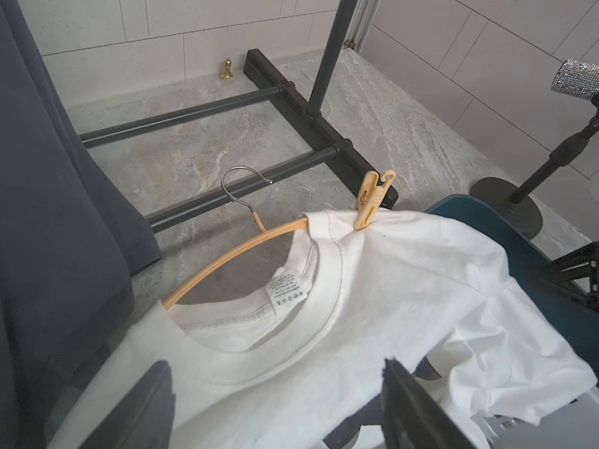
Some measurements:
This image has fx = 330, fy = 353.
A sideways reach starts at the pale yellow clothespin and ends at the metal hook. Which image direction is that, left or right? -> left
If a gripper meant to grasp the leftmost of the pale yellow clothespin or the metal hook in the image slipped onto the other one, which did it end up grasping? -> the pale yellow clothespin
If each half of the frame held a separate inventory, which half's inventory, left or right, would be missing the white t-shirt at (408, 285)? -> left
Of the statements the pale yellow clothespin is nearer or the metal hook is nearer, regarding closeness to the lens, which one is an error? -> the metal hook is nearer
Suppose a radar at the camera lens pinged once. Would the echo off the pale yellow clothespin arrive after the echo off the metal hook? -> no
